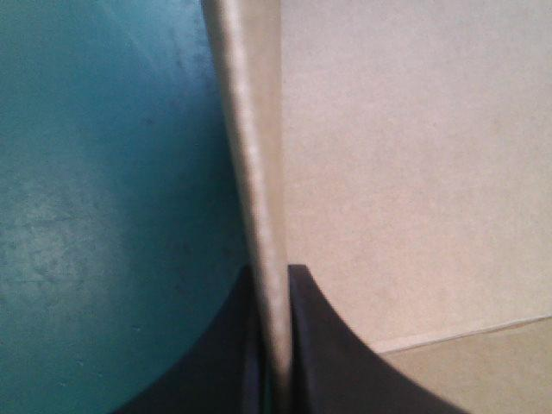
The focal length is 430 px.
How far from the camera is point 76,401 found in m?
0.190

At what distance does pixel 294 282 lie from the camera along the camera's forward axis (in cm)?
10.3

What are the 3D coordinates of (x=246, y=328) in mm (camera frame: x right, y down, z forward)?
(-5, 28, 84)

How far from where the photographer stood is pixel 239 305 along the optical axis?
0.093 m

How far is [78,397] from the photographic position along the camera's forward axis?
0.622 ft

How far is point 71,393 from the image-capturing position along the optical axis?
189mm

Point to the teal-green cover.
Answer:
(87,215)

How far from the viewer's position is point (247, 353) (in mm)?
76

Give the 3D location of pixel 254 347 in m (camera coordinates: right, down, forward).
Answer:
(-0.003, 0.030, 0.079)

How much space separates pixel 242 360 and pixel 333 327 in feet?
0.067

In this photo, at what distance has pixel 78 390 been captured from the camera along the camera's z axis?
0.189m

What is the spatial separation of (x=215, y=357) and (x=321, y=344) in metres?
0.019

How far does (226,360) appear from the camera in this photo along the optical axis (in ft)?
0.240
